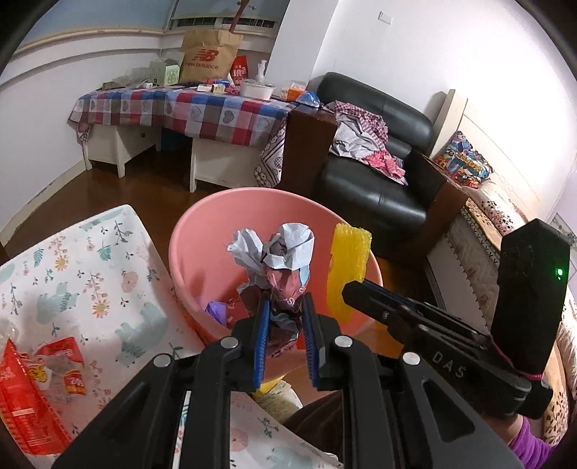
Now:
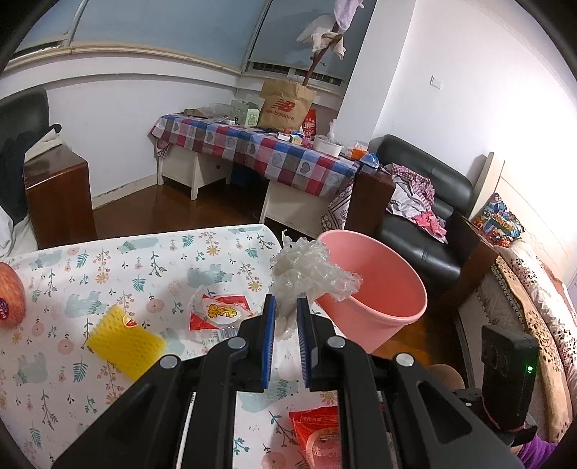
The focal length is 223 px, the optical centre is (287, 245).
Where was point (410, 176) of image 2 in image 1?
[358, 114]
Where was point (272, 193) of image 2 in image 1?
[197, 152]
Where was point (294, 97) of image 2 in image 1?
[216, 44]
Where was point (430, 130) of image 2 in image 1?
[379, 65]
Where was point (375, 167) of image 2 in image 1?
[315, 106]
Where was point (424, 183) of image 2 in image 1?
[375, 120]
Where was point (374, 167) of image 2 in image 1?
[314, 106]
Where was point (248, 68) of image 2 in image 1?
[172, 27]
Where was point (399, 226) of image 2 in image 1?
[348, 169]
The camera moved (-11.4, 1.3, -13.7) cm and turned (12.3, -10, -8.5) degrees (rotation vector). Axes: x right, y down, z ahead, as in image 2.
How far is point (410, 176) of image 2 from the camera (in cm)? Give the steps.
In image 1: (358, 114)
Lens distortion: too large to triangulate
Depth ≈ 117.0 cm
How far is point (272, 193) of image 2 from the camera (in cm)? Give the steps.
In image 1: (197, 152)
Lens distortion: too large to triangulate
Depth ≈ 120.4 cm
